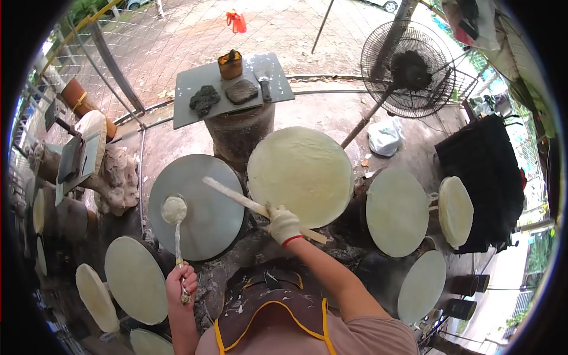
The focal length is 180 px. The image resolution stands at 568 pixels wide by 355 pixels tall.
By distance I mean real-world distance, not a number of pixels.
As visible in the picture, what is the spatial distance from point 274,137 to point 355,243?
63.1cm

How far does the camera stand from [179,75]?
631 millimetres

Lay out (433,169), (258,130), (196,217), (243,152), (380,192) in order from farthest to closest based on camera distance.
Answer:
(433,169) > (243,152) > (258,130) > (380,192) > (196,217)

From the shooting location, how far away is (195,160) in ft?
2.09

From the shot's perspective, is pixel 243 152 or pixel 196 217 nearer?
pixel 196 217

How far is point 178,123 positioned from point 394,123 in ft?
6.04

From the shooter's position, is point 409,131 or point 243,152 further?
point 409,131

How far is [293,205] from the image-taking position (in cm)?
62.3

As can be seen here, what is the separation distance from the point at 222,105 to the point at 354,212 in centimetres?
69.0

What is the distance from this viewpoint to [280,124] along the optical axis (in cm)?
169.6

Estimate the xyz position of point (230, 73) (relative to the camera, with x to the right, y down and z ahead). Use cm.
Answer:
(-21.9, -42.2, 60.5)

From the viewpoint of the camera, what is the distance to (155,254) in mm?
514

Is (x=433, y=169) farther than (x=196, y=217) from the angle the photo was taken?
Yes

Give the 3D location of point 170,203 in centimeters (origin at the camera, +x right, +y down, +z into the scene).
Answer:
(-34.6, 7.0, 46.6)

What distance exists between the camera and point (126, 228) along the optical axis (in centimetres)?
106.3

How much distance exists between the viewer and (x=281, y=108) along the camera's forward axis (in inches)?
67.36

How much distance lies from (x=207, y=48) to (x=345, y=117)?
248.5 centimetres

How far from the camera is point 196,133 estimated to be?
1.54 meters

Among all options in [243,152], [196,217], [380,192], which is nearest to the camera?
[196,217]

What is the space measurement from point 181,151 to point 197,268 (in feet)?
3.50

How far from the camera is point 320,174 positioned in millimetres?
659

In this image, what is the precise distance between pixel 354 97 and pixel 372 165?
90.6cm

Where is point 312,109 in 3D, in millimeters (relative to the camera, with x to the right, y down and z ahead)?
(277, -733, 1767)
